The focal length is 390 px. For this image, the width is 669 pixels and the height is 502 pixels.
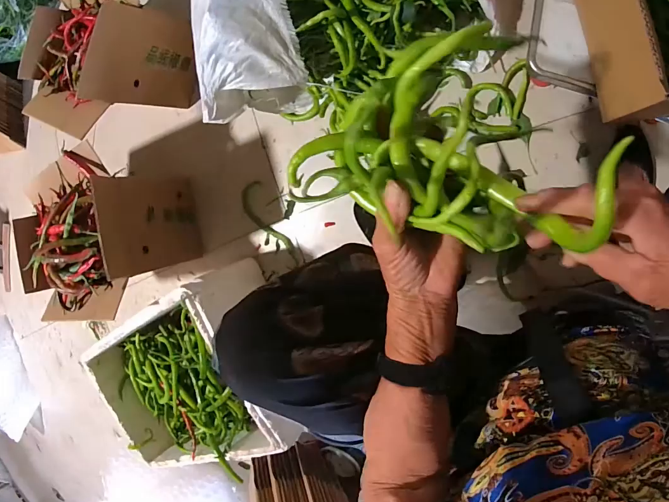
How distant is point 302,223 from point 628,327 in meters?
0.630

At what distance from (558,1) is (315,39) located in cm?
44.4

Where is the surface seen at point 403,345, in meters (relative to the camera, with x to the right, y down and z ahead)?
(0.058, 0.082, 0.327)

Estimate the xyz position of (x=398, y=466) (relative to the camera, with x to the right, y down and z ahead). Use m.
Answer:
(0.052, 0.199, 0.317)

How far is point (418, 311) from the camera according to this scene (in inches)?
12.61

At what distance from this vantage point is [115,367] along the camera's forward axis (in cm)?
92.2

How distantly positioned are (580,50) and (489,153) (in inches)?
10.09

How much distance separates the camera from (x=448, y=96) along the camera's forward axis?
63.7 centimetres

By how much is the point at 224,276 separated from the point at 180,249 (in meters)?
0.140

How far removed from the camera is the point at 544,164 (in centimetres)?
61.4

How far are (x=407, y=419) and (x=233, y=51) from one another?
0.553m

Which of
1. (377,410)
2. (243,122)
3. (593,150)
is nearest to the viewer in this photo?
(377,410)

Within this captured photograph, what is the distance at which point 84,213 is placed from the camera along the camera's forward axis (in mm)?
626

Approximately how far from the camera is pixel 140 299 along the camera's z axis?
3.425ft

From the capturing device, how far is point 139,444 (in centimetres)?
86.7

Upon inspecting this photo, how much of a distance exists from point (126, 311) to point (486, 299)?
3.341ft

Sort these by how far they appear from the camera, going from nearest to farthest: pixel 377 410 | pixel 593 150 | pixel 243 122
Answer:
pixel 377 410 < pixel 593 150 < pixel 243 122

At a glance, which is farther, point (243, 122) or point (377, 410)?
point (243, 122)

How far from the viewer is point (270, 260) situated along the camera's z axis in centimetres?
84.4

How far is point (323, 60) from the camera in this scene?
2.277 ft

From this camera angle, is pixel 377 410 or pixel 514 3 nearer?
pixel 377 410

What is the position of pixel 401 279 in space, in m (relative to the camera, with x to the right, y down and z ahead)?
(0.054, 0.023, 0.310)
